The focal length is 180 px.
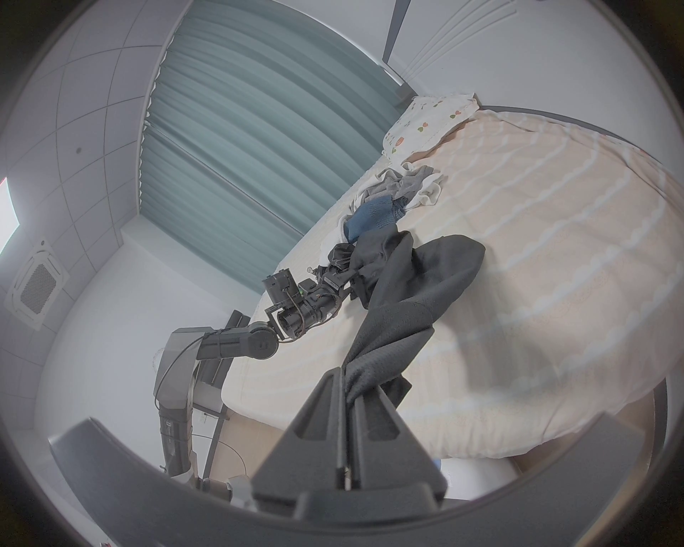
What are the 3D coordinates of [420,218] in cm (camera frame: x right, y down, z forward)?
(19.7, -13.8, 42.6)

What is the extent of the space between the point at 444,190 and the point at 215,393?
339.2cm

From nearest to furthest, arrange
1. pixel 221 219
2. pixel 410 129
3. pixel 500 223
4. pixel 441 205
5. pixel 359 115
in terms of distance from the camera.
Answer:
pixel 500 223 → pixel 441 205 → pixel 410 129 → pixel 359 115 → pixel 221 219

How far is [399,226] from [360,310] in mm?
251

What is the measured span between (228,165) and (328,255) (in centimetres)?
183.9

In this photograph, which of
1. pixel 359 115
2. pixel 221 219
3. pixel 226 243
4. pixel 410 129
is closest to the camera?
pixel 410 129

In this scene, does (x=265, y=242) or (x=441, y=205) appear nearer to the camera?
(x=441, y=205)

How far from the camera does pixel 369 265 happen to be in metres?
0.42

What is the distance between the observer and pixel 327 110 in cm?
118.2

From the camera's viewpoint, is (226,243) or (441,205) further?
(226,243)

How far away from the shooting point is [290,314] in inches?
12.87

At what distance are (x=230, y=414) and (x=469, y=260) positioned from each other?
134.25 inches

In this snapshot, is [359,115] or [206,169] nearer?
[359,115]

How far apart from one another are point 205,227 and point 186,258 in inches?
31.30

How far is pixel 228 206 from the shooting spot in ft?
6.27

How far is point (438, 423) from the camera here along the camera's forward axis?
0.17 metres

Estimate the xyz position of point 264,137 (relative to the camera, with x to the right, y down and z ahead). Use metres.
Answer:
(-0.699, -1.234, 1.364)

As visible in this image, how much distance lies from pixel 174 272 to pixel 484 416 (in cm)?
346.7

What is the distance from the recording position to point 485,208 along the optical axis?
0.28m

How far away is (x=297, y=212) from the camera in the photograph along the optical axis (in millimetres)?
1905

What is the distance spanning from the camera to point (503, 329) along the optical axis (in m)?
0.17

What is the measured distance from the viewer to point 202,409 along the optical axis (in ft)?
6.15

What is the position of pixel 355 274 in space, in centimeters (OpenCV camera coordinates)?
(3.0, 0.0, 41.3)
